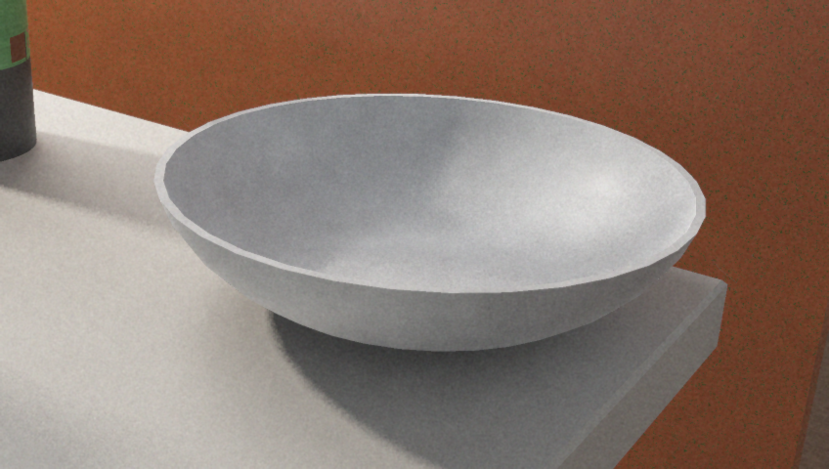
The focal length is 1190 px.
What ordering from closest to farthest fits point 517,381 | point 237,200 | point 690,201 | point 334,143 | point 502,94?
point 517,381
point 690,201
point 237,200
point 334,143
point 502,94

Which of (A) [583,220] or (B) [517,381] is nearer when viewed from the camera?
(B) [517,381]

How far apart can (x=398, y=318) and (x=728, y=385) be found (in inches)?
13.81

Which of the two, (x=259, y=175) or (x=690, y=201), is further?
(x=259, y=175)

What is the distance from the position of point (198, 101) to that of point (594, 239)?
1.315ft

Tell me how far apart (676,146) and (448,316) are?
310mm

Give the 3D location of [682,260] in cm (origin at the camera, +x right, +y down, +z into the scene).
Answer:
(14.0, 1.3, 62.1)

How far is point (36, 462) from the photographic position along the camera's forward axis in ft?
1.026

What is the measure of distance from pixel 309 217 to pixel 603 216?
0.361 feet

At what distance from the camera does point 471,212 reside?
0.466 metres

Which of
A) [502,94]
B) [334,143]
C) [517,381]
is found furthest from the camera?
[502,94]

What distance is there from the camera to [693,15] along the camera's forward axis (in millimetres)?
577

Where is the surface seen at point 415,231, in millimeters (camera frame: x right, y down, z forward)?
(1, -1, 456)

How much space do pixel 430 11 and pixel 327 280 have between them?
1.178ft

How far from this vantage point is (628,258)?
411mm

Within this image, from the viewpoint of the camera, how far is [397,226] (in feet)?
1.506

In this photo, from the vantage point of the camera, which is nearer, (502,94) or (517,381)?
(517,381)

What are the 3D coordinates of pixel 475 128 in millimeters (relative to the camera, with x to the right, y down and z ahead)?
(25, -43, 482)

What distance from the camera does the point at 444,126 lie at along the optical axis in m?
0.483

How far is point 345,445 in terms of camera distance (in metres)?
0.328

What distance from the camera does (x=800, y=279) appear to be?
0.590 m

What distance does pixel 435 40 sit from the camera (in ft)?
2.160

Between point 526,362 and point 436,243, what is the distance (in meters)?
0.085
